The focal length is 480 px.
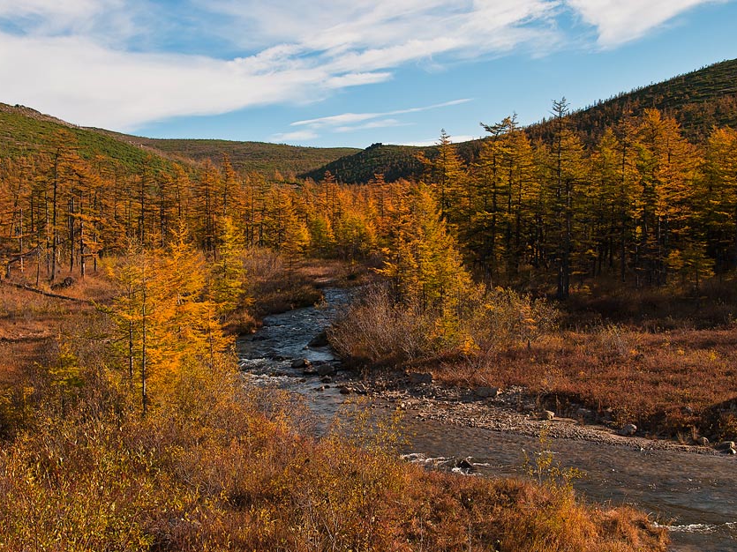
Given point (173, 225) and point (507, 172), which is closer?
point (507, 172)

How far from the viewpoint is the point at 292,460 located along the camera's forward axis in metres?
10.6

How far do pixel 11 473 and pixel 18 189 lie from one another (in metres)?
54.5

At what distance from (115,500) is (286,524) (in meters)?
2.81

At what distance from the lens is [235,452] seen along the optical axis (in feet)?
34.8

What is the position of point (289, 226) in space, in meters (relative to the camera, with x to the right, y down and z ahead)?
(-10.41, -6.55, 63.04)

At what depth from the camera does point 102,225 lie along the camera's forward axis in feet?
192

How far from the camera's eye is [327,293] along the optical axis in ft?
156

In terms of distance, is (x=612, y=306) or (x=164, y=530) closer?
(x=164, y=530)

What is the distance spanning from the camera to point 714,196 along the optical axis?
34185 millimetres

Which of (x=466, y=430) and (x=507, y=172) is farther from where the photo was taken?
(x=507, y=172)

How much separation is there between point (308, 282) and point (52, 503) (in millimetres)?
43943

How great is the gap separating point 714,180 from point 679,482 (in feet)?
98.2

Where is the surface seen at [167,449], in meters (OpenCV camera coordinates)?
(-4.17, 3.60, 10.00)

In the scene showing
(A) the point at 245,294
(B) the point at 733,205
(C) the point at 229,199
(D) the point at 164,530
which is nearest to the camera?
(D) the point at 164,530

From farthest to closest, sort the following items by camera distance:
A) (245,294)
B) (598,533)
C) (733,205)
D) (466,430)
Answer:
(245,294)
(733,205)
(466,430)
(598,533)

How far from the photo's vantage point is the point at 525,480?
41.3 ft

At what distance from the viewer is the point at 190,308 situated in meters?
17.7

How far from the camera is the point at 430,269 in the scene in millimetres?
28112

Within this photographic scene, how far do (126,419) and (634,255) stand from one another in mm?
39297

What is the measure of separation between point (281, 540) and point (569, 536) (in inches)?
205

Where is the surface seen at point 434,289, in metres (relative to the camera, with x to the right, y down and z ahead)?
(3.91, 0.81, 28.18)

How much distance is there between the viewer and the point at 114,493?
8432 millimetres
